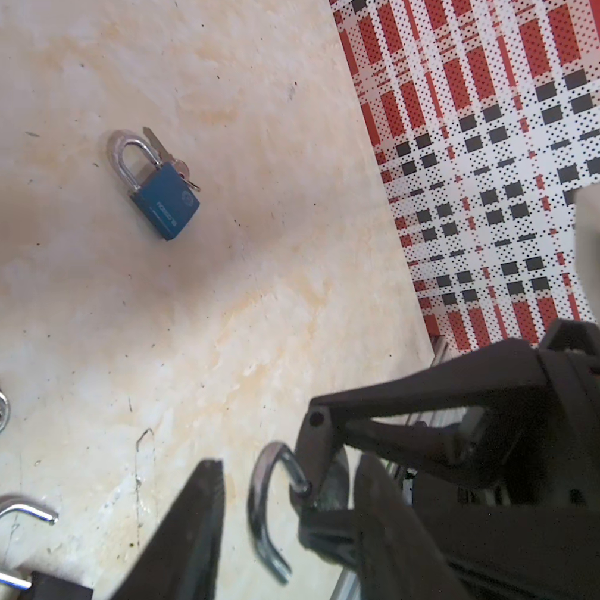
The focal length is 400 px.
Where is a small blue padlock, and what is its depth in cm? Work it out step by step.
Location: (162, 197)
Edges: (131, 197), (170, 163)
Size in the image = √((170 - 131)² + (197 - 163)²) = 52 px
True size ≈ 3.4 cm
Depth = focal length · true size / size in the image = 400 · 3.4 / 52 = 26.2 cm
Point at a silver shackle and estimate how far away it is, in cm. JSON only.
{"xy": [122, 137], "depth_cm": 25.2}
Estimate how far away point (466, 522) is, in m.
0.106
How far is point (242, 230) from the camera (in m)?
0.330
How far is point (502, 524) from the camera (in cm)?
10.2
